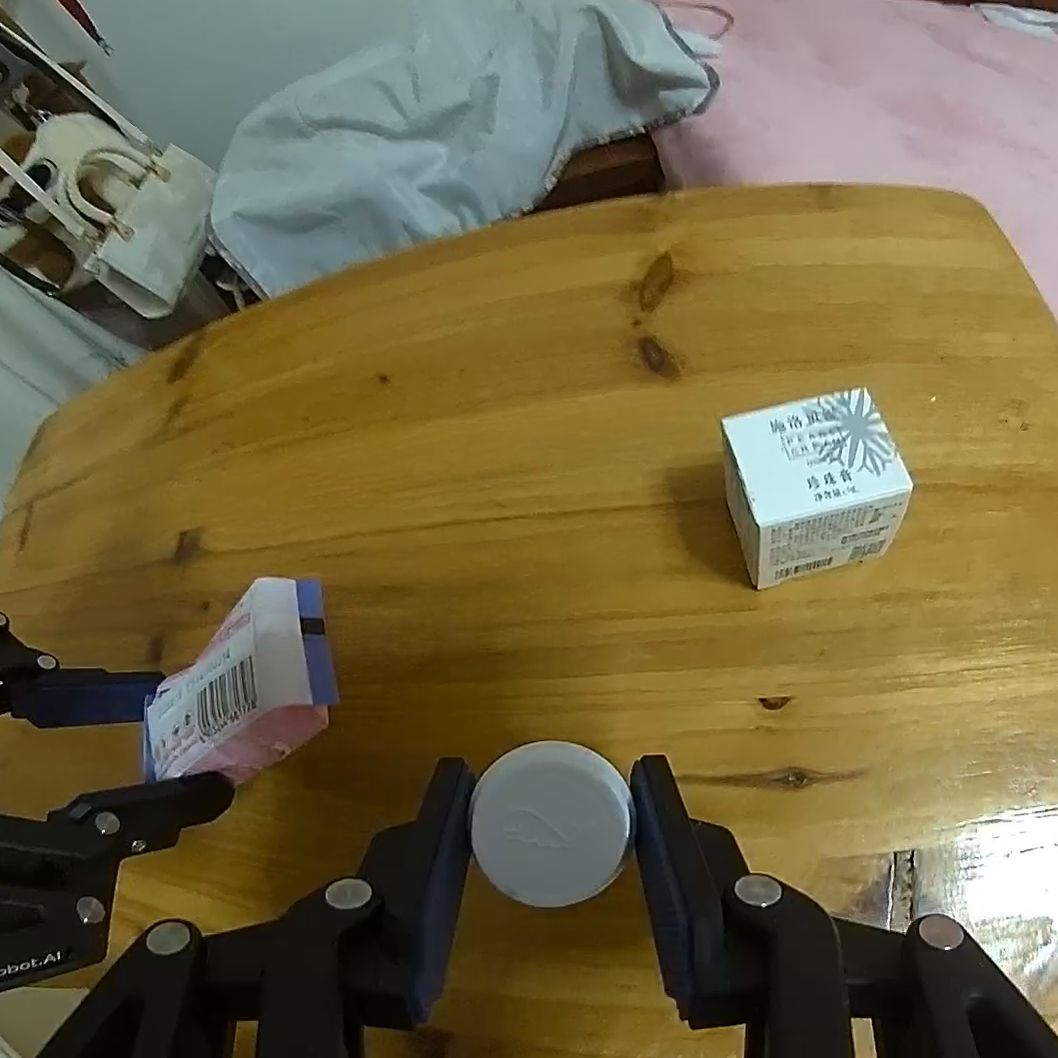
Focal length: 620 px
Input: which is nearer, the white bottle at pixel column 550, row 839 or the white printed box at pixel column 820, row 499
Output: The white bottle
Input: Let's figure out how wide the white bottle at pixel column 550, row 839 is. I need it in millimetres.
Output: 24 millimetres
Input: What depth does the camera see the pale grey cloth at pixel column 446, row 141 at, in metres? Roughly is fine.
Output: 0.48 metres
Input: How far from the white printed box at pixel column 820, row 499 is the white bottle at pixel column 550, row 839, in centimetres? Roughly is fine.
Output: 9 centimetres
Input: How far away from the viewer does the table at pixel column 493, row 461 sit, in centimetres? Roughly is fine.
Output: 20 centimetres
